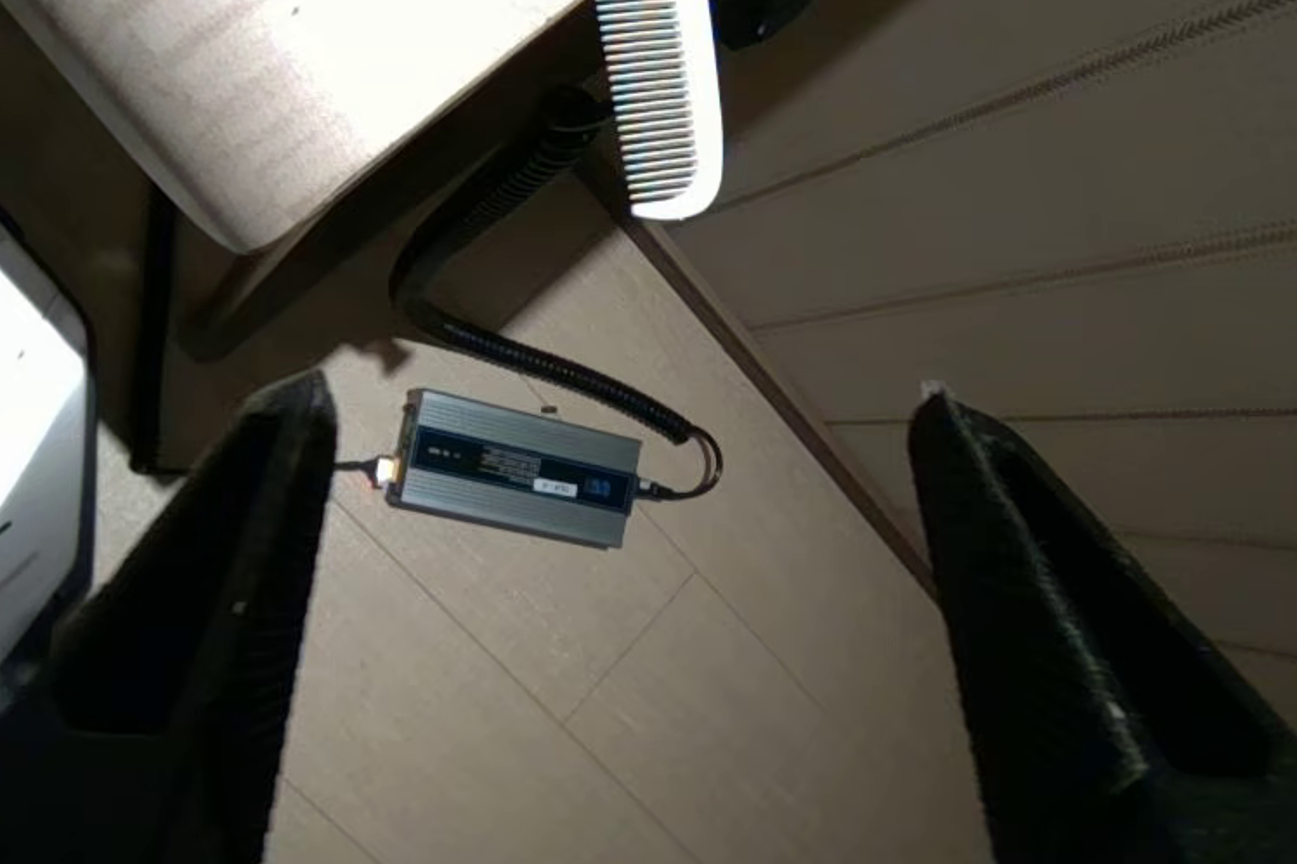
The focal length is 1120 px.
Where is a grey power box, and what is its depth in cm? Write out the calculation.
Position in the image: (507, 469)
Edges: (398, 444), (633, 499)
Size in pixels = sqrt((633 - 398)^2 + (499 - 444)^2) = 241 px
Actual size ≈ 22.6 cm
Depth = focal length * actual size / size in pixels = 1120 * 22.6 / 241 = 105.0 cm
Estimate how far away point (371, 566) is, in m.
1.00
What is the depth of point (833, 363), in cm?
94.6
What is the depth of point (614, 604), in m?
1.06
